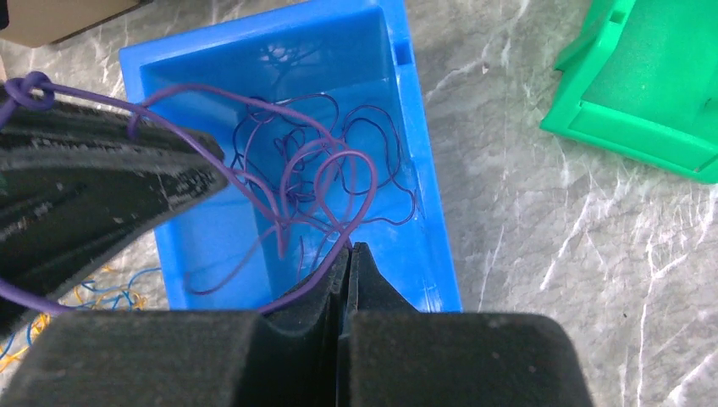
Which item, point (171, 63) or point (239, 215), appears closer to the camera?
point (171, 63)

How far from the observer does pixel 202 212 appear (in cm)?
22.6

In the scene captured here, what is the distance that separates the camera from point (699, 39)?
0.268m

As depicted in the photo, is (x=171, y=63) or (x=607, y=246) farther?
(x=607, y=246)

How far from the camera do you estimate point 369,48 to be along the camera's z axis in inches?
8.87

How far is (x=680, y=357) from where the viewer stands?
279 millimetres

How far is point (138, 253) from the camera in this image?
0.316m

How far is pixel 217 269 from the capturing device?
22.9 cm

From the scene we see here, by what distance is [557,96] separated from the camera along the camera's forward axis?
255mm

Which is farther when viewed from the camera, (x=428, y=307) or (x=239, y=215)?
(x=428, y=307)

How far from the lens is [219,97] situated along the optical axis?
255 mm

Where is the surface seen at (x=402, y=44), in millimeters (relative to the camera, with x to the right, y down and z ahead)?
(18, -77, 179)

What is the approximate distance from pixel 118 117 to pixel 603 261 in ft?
1.044

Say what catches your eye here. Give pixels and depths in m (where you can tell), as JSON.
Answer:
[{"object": "purple cable", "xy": [30, 89]}, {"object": "blue bin", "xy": [428, 212], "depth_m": 0.181}]

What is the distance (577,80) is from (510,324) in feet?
0.777

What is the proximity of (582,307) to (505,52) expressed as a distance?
8.12 inches

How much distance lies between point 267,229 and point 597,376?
0.286 m

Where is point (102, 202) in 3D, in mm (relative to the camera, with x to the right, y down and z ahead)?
(-67, 0, 92)
